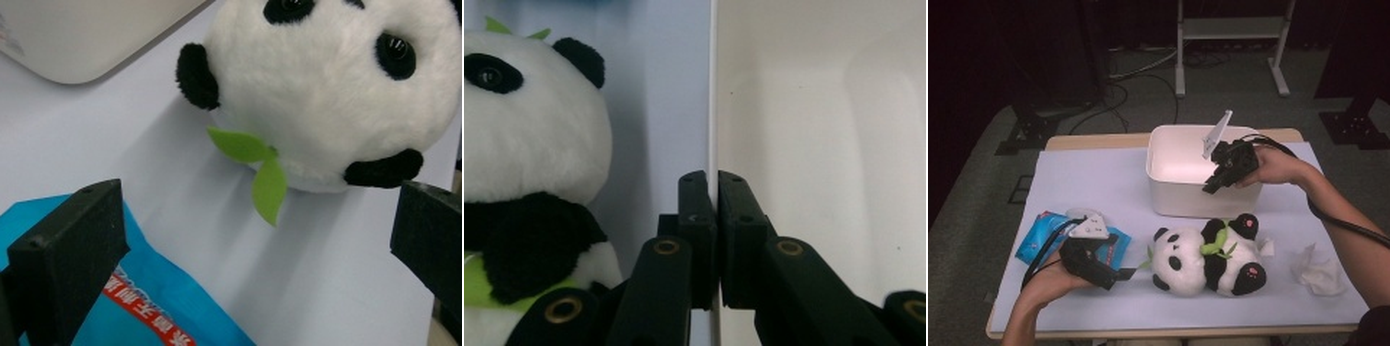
Prompt: what depth is the box at x=841, y=144 at
1. 39 centimeters 2. 63 centimeters 3. 24 centimeters 4. 14 centimeters
Response: 3

Prompt: Tell me how far into the scene pixel x=780, y=160 sits, measured from the camera.
1. 47 centimeters 2. 16 centimeters 3. 33 centimeters 4. 23 centimeters
Response: 4

Prompt: Guess how far pixel x=486, y=326 is from the lens.
1. 12 centimeters 2. 6 centimeters 3. 4 centimeters 4. 8 centimeters
Response: 1

